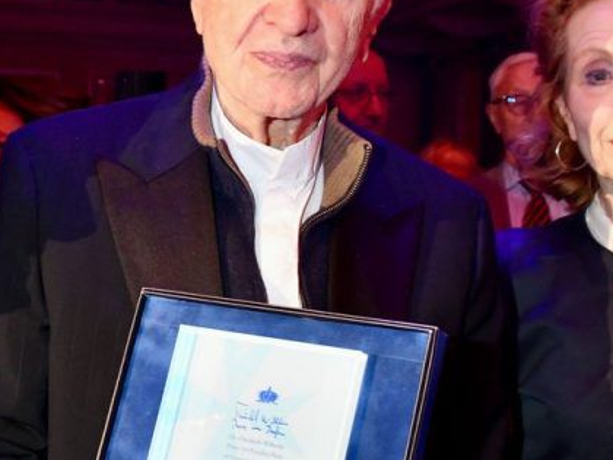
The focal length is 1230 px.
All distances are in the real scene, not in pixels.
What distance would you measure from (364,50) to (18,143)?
2.05 feet

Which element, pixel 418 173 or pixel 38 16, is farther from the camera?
pixel 38 16

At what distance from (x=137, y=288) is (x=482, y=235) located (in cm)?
65

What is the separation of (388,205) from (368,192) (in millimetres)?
43

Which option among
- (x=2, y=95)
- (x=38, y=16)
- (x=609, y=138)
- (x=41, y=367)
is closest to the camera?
(x=41, y=367)

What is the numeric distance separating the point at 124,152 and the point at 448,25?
16955 mm

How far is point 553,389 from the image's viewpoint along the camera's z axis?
2552 mm

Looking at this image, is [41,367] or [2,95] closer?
[41,367]

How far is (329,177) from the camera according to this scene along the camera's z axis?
7.00ft

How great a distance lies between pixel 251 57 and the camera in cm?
200

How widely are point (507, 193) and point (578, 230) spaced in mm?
2429

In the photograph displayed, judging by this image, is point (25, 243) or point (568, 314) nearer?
point (25, 243)

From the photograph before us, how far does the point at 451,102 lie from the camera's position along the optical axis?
68.1 feet

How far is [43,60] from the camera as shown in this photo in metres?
21.3

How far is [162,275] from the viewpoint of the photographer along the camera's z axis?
195 cm

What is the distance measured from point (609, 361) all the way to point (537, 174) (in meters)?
0.46

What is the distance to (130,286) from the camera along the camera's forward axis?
1.95m

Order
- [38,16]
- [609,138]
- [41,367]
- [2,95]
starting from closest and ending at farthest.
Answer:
1. [41,367]
2. [609,138]
3. [2,95]
4. [38,16]

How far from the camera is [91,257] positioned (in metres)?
1.97

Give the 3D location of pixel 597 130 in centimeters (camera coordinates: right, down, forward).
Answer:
(59, -20, 257)

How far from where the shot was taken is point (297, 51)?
1.98 m

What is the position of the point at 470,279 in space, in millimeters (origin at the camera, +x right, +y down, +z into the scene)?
(285, 86, 2188)

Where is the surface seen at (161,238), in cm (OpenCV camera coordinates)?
(-23, 1, 197)
